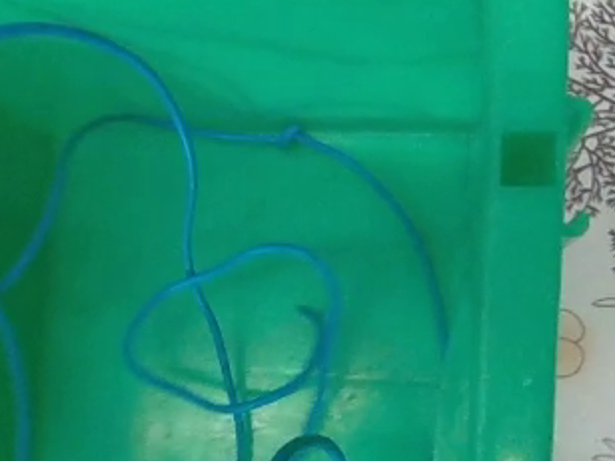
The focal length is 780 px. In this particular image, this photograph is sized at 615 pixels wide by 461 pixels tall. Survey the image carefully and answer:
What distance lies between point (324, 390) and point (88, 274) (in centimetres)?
6.4

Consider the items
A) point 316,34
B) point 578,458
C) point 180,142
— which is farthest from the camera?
point 180,142

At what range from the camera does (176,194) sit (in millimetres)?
186

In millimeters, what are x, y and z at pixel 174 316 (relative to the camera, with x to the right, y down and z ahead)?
(-31, 20, 182)

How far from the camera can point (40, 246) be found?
18.5 centimetres

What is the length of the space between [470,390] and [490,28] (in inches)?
1.80

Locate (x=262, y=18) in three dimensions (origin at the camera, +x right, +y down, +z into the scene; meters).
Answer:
(-0.007, -0.032, 0.122)

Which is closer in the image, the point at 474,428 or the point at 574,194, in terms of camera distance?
the point at 474,428

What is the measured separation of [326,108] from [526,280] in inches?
3.16

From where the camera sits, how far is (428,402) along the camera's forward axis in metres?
0.169

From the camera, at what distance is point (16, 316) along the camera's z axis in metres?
0.175

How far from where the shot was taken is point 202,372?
17.9 cm

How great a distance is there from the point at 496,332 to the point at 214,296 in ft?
0.313

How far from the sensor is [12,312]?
173 millimetres

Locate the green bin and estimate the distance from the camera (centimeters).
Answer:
[514,86], 10.1 centimeters

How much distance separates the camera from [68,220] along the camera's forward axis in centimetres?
18.9

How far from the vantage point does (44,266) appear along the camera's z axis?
186 mm

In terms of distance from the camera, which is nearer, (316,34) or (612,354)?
(316,34)

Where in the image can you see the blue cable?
(208, 306)
